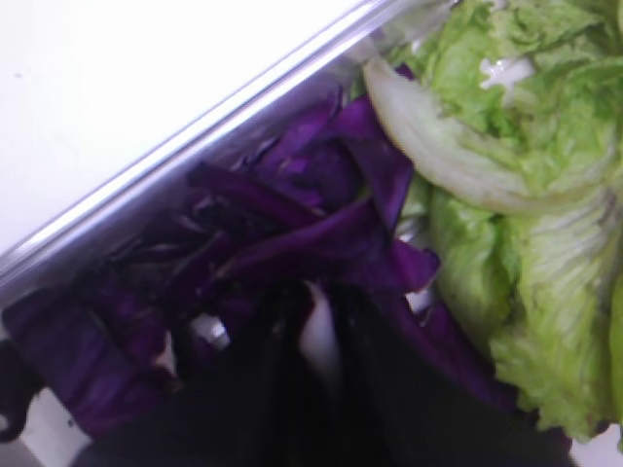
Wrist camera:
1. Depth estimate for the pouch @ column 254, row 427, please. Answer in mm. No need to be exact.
The camera can't see the pouch from here.
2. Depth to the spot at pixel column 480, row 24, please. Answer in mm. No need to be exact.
It's roughly 121 millimetres from the lens.
